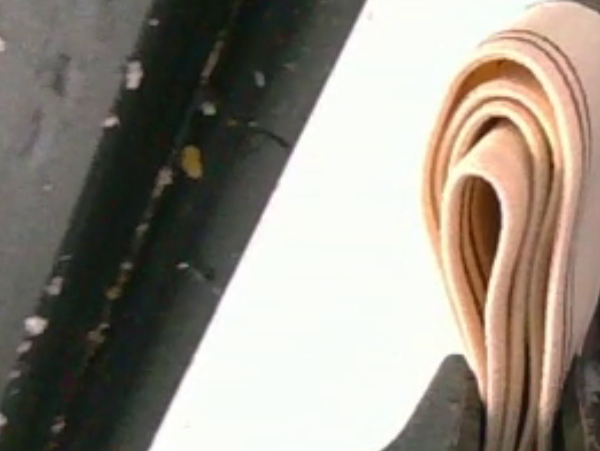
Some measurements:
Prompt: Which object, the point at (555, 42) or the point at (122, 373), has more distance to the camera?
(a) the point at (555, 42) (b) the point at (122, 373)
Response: b

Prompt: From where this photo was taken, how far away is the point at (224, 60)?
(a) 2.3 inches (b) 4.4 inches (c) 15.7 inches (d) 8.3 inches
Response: d

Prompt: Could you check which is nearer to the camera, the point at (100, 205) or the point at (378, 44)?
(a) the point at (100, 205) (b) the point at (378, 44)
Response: b

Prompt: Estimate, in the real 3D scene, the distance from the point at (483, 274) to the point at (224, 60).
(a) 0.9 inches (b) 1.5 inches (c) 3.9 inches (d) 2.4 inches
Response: c

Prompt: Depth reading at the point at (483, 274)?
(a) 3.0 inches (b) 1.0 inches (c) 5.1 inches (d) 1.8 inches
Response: c

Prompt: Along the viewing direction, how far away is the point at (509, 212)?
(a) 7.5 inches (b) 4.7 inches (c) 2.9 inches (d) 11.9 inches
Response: b

